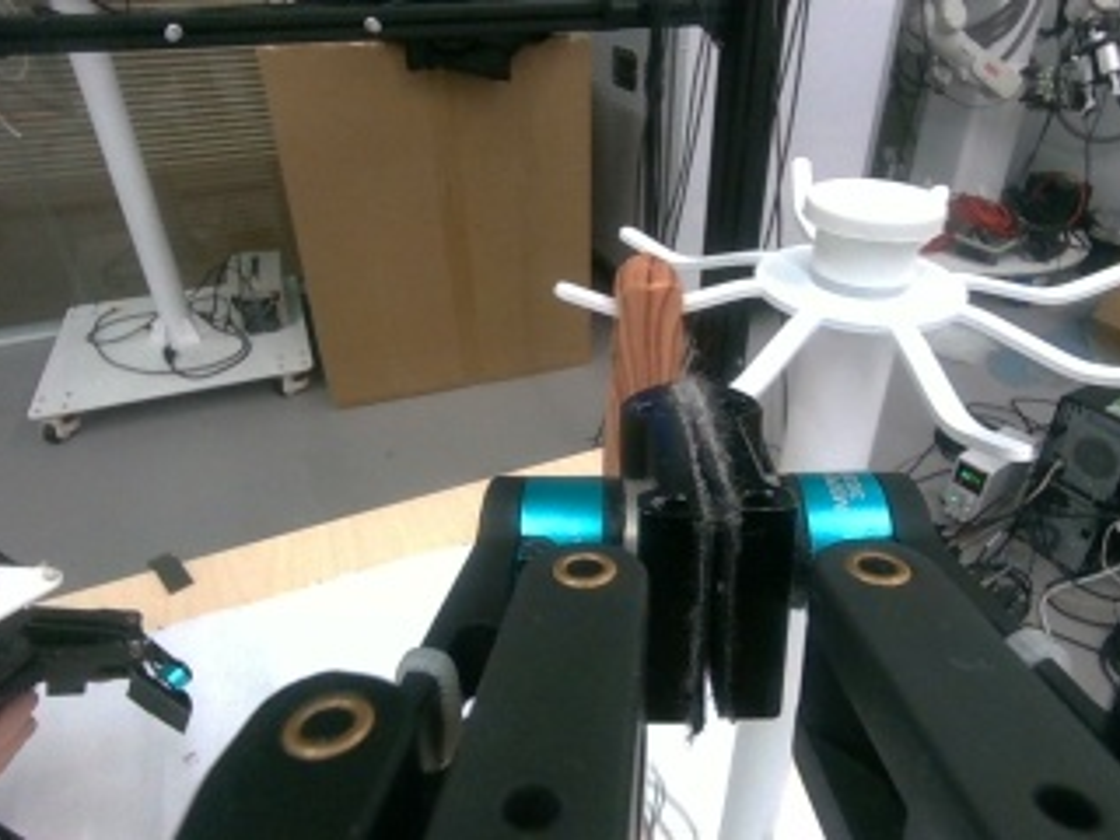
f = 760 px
Q: With the gripper opened to 0.5 meters, will the cardboard box near <432, 159> fit between the fingers?
(A) No
(B) Yes
A: (A) No
Q: Find the distance between the cardboard box near <432, 159> and the camera.
(A) 4.14 meters
(B) 2.69 meters
(C) 6.36 meters
(D) 1.75 meters
A: (D) 1.75 meters
